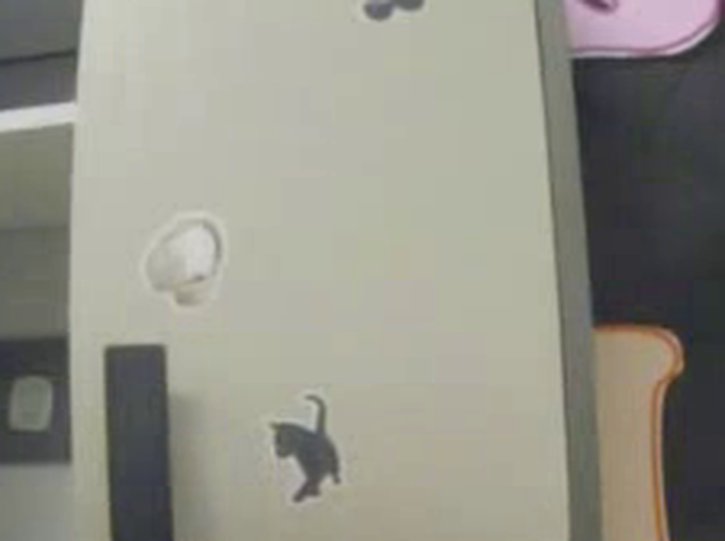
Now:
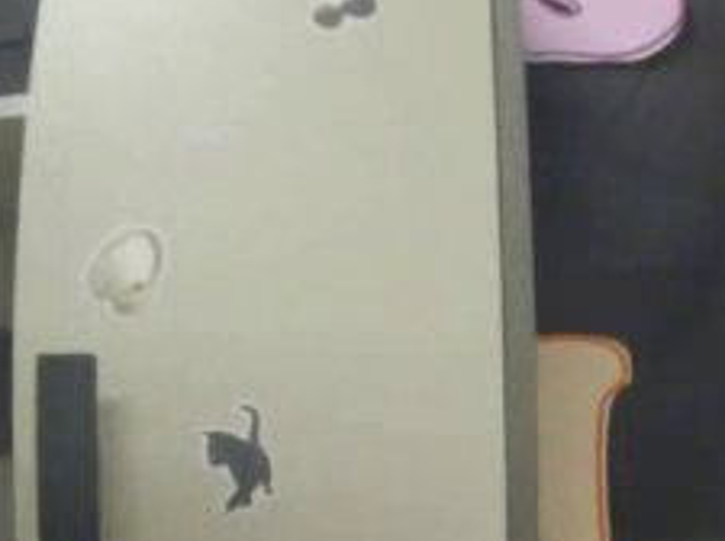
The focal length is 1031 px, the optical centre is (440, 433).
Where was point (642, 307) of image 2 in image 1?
[692, 296]
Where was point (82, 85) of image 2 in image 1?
[130, 82]
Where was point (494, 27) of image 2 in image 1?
[538, 20]
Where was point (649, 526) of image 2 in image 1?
[704, 514]
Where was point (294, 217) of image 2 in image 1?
[353, 212]
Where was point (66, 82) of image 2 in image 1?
[113, 81]
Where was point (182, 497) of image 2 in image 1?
[250, 490]
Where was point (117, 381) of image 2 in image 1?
[184, 374]
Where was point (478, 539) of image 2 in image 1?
[544, 522]
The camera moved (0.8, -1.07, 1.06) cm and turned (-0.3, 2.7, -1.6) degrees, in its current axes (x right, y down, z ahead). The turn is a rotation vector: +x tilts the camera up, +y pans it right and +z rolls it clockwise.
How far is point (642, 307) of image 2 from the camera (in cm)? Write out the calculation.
Match in image 1: (692, 296)
Lens distortion: too large to triangulate
Depth by eye ≈ 91.7 cm
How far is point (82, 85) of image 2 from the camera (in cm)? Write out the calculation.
Match in image 1: (130, 82)
Lens distortion: too large to triangulate
Depth by eye ≈ 51.6 cm
